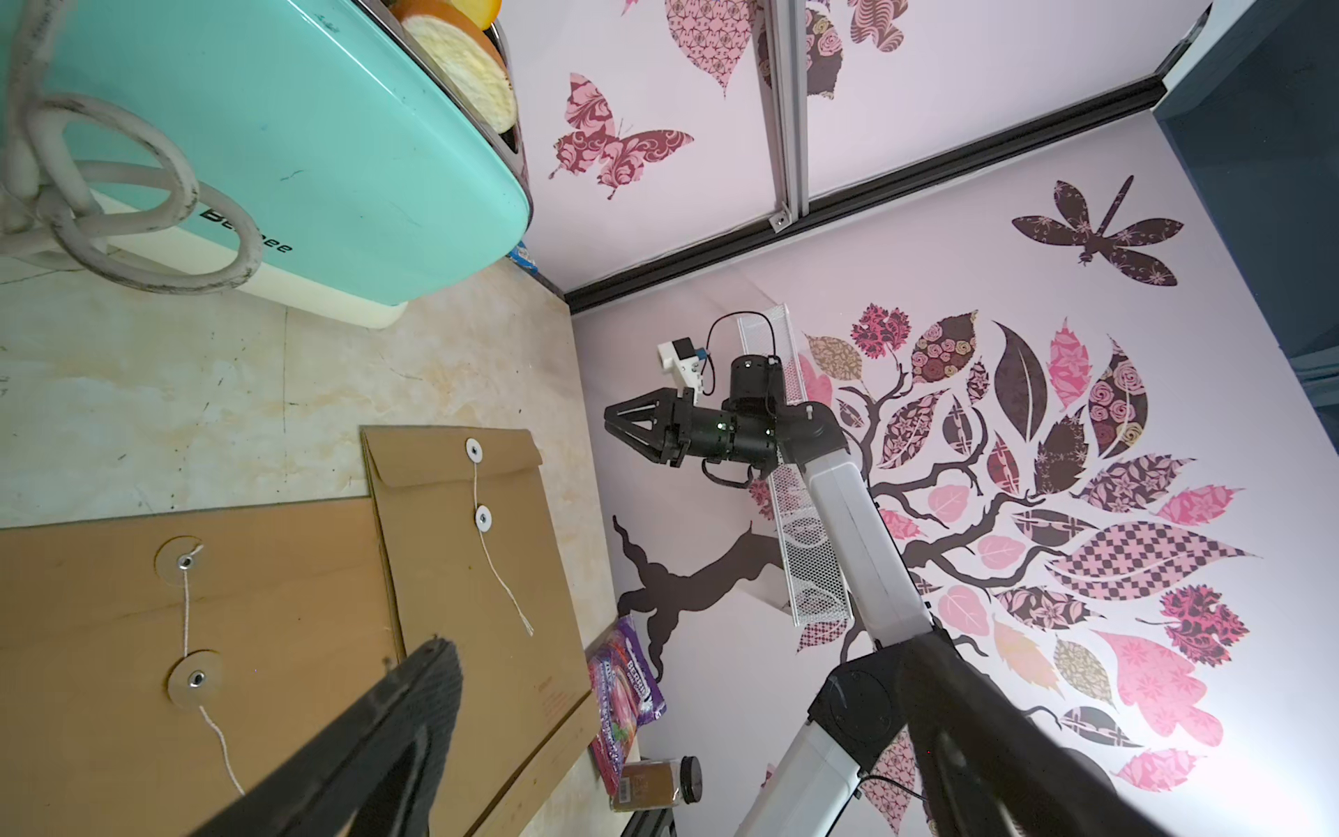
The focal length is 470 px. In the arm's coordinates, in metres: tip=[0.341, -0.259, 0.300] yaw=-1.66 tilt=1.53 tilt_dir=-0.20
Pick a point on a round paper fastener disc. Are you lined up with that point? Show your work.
Round paper fastener disc: pixel (197, 675)
Where the gripper would land if lowered straight down: left of the image
Error right in the image ≈ 0.048 m
Error up in the image ≈ 0.075 m
Image right, in the arm's axes = (cos(yaw), sin(yaw)) = (cos(-1.66), sin(-1.66)) = (-0.089, -0.996)
Image up, in the arm's axes = (-sin(yaw), cos(yaw)) = (0.996, -0.089)
Move = error right × image right + error up × image up = 0.048 × (-0.089, -0.996) + 0.075 × (0.996, -0.089) = (0.070, -0.054) m
New position = tip + move = (0.341, -0.259) + (0.070, -0.054) = (0.411, -0.313) m
Distance to move = √(0.070² + (-0.054)²) = 0.088 m
Lined up (within 0.02 m)? 0.088 ≥ 0.02, so no
